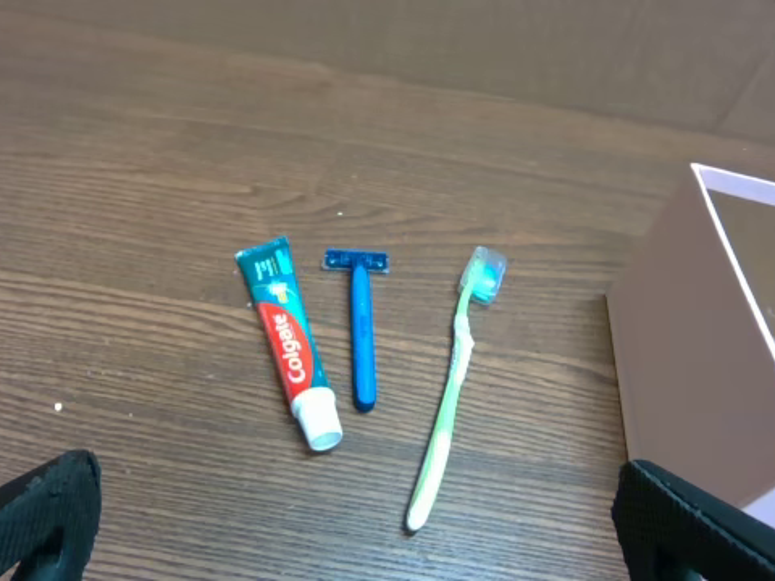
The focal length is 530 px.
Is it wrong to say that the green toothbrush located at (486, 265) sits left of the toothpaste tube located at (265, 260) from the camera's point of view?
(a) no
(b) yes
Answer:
(b) yes
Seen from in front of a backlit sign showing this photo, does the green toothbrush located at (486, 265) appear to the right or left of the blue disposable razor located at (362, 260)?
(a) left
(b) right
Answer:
(b) right
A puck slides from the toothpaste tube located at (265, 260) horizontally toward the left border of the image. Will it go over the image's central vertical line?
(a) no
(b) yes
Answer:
(a) no
